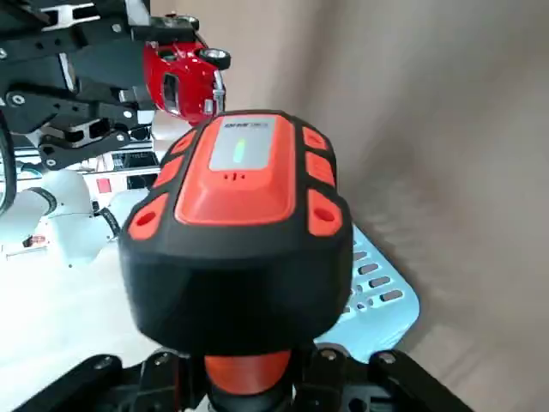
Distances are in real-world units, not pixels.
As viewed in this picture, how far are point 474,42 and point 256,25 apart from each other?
39.0 centimetres

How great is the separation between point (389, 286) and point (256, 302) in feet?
1.007

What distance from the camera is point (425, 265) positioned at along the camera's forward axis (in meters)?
0.353

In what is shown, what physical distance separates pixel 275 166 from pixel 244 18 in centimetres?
58.8

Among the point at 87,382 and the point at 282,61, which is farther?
the point at 282,61

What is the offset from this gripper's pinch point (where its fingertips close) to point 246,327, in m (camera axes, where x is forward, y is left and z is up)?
(-0.066, -0.001, 0.022)

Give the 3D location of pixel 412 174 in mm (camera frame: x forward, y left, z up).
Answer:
(347, -143, 34)

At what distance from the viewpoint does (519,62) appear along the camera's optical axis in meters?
0.248

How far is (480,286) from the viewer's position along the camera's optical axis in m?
0.303

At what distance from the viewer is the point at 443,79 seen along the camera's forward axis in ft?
0.982

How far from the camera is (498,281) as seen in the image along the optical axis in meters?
0.288

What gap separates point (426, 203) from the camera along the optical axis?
0.338 m

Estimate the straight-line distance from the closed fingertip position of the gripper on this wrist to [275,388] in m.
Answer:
0.041

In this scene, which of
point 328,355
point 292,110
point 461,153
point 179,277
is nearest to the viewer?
point 179,277

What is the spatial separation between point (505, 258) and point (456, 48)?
0.608 ft

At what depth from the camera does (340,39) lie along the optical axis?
40.0 cm

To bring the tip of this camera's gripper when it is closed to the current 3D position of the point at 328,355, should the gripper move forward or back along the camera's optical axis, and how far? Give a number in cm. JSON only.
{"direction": "back", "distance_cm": 4.7}

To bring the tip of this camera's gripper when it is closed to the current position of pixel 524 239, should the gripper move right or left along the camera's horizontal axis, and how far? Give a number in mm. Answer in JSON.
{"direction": "right", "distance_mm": 209}

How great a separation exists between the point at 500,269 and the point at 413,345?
15.1cm

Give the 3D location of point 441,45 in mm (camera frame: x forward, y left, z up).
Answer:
(296, -149, 146)

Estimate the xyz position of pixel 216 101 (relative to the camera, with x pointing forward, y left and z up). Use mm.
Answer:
(239, 42, 76)

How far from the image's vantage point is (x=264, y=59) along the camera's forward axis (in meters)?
0.561

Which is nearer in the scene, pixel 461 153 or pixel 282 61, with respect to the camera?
pixel 461 153

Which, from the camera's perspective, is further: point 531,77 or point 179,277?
point 531,77

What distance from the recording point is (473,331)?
31.7 centimetres

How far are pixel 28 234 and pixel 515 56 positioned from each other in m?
0.905

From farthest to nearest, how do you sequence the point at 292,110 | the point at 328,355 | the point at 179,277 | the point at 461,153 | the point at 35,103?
the point at 292,110, the point at 461,153, the point at 35,103, the point at 328,355, the point at 179,277
